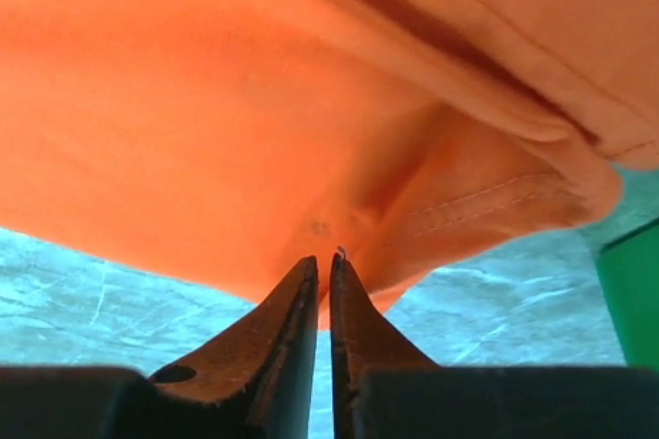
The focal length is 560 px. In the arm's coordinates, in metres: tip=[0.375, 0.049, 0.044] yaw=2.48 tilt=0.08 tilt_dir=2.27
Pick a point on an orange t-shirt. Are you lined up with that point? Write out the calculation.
Orange t-shirt: at (204, 71)
Where the gripper would land: (319, 196)
Offset right in the picture ≈ -0.025 m
Offset up in the picture ≈ 0.045 m
Picture right, in the arm's axes = (cos(yaw), sin(yaw)) = (cos(2.48), sin(2.48)) = (-0.789, 0.614)
Picture up, in the arm's axes = (-sin(yaw), cos(yaw)) = (-0.614, -0.789)
Move = offset right × picture right + offset up × picture up = -0.025 × (-0.789, 0.614) + 0.045 × (-0.614, -0.789) = (-0.008, -0.051) m
Goal = tip + move = (0.375, 0.049) + (-0.008, -0.051) = (0.367, -0.002) m
Length of the move = √((-0.008)² + (-0.051)²) = 0.052 m
Lined up (within 0.02 m)? 0.052 ≥ 0.02, so no
